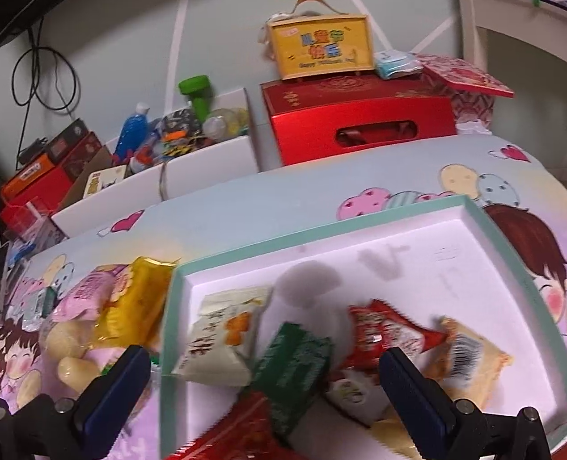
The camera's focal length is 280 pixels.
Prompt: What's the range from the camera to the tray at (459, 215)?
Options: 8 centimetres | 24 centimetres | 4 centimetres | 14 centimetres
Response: 24 centimetres

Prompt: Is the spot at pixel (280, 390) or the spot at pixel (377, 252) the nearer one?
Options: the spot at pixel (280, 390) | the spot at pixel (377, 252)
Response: the spot at pixel (280, 390)

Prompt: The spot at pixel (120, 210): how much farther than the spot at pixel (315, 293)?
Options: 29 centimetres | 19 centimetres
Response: 19 centimetres

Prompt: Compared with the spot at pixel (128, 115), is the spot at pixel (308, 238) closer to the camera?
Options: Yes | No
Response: Yes

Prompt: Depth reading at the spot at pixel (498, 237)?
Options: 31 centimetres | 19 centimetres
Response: 19 centimetres

